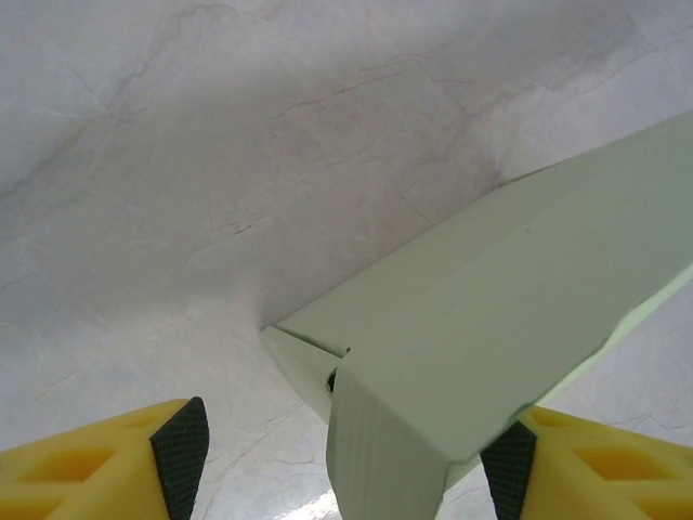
please estimate depth for the spot at pixel <166, 298>
In cm, please. Round it. Tell me briefly. 18 cm or so.
Next, the distance between the spot at pixel <392, 268> and the spot at pixel <653, 17>. In cm, please. Round it. Answer in a sentence. That's roughly 27 cm.
which one closer to camera, the spot at pixel <664, 476> or the spot at pixel <381, 192>? Tell me briefly. The spot at pixel <664, 476>, it seems.
